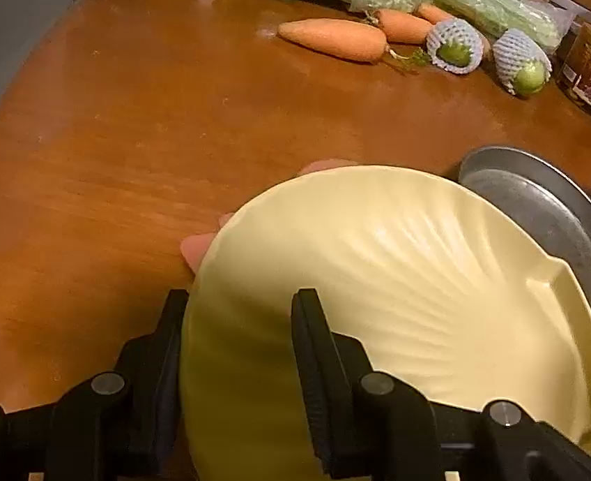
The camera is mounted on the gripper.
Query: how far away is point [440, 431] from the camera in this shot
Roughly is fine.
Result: Somewhere near 7 centimeters.
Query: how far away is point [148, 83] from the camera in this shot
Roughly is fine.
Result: Somewhere near 25 centimeters.
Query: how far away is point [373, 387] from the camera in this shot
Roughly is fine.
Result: Somewhere near 8 centimeters.
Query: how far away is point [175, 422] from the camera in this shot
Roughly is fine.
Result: Somewhere near 7 centimeters.
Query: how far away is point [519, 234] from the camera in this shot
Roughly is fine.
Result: Somewhere near 16 centimeters.
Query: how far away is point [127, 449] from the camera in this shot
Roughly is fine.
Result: Somewhere near 7 centimeters.
